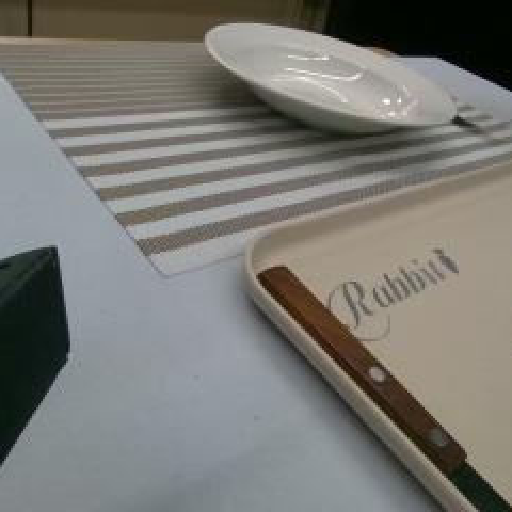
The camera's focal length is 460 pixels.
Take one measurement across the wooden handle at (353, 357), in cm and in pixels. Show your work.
True size ≈ 9.6 cm
Edge pixels: (269, 270), (457, 465)
Apparent size = √((457 - 269)² + (465 - 270)²) = 271 px
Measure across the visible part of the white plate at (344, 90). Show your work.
True size ≈ 19.2 cm
Edge pixels: (208, 48), (451, 121)
Apparent size = √((451 - 208)² + (121 - 48)²) = 254 px
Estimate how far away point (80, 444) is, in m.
0.137
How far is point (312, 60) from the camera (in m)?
0.449
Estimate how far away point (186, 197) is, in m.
0.251
